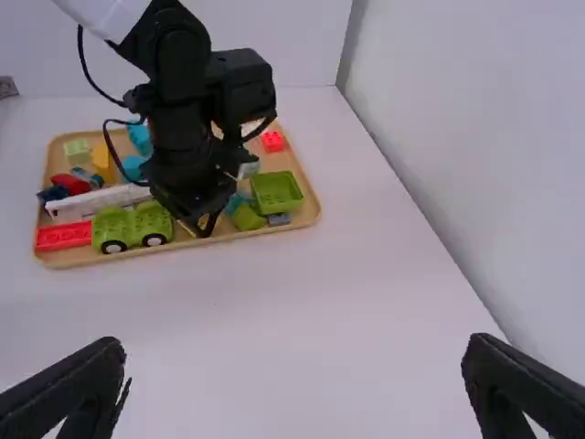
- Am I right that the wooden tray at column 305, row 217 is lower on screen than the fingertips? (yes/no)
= no
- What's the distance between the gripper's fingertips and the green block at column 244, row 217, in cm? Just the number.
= 40
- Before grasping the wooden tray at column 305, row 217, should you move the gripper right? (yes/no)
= yes
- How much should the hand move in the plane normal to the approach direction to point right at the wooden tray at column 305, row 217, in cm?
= right by 2 and down by 15
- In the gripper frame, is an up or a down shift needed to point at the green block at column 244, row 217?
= down
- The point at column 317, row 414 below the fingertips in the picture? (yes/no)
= yes
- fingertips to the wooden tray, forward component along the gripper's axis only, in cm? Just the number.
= 41
